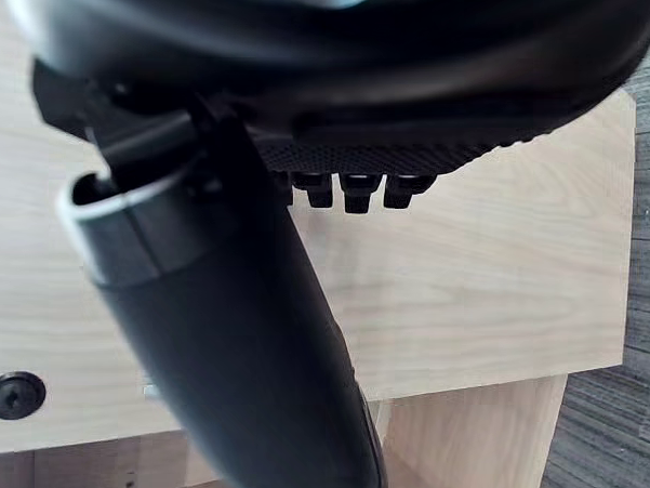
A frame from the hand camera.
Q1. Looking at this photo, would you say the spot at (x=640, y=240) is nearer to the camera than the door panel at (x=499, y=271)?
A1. nope

